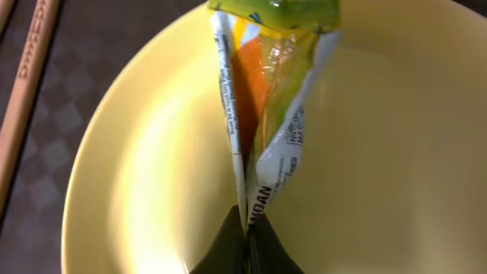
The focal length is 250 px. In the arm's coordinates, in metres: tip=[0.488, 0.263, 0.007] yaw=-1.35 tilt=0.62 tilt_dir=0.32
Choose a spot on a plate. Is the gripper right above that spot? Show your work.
Plate: at (377, 209)
Where the gripper would land: (241, 224)
Gap right in the picture ≈ 0.055 m
Gap up in the picture ≈ 0.006 m
Picture right, in the arm's axes = (cos(yaw), sin(yaw)) = (cos(-1.35), sin(-1.35)) = (0.219, -0.976)
Picture up, in the arm's axes = (-sin(yaw), cos(yaw)) = (0.976, 0.219)
Move = gap right × picture right + gap up × picture up = 0.055 × (0.219, -0.976) + 0.006 × (0.976, 0.219) = (0.018, -0.052) m
Target = tip + move = (0.488, 0.263) + (0.018, -0.052) = (0.506, 0.211) m
Distance to move = √(0.018² + (-0.052)²) = 0.055 m
Lined up (within 0.02 m)? 0.055 ≥ 0.02, so no
